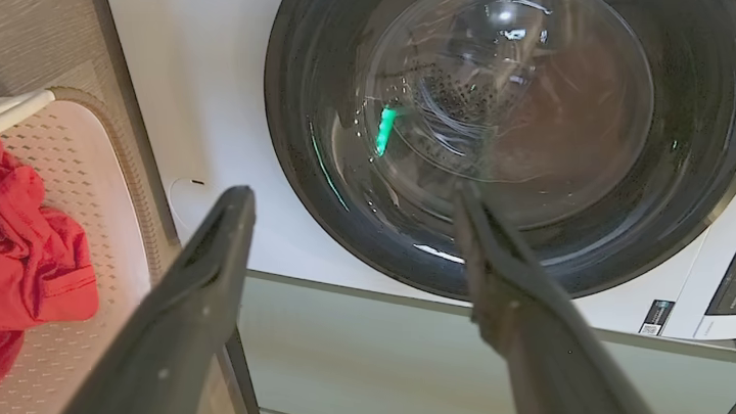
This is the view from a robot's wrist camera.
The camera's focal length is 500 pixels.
depth from camera for the spot at 725,243
(in m) 0.543 metres.
Work out whether the spot at 302,371 or the spot at 325,125 is the more distant one. The spot at 302,371.
Camera-to-spot at 395,156 range? (in m) 0.578 metres.
Depth estimate for the spot at 552,91, please. (in m) 0.500 metres.
How far is the spot at 385,10 from the spot at 395,156? (in m) 0.174 metres.
From this vantage point, how far off is the spot at 385,10? (in m) 0.465 metres.
Tell me how far into the scene the spot at 30,376 sits, measured from the camera. (in m) 0.484 metres.
